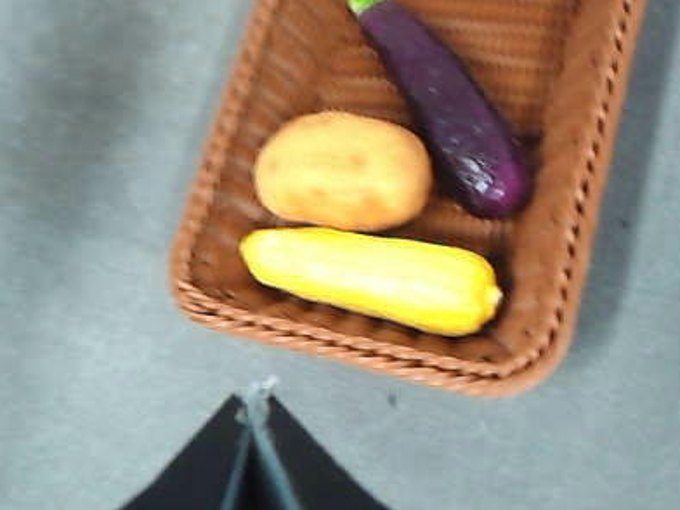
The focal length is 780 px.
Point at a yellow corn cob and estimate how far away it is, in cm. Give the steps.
Pixel: (439, 288)
Edges: (243, 256), (500, 299)
Size in the image = √((500 - 243)² + (299 - 256)²) = 261 px
Actual size ≈ 12.9 cm
Distance from the camera = focal length · actual size / size in the image = 780 · 12.9 / 261 = 38.6 cm
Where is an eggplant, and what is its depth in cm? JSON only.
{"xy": [481, 165], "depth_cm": 37.8}
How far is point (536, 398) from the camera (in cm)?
38.7
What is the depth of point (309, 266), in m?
0.39
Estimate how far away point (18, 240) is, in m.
0.50
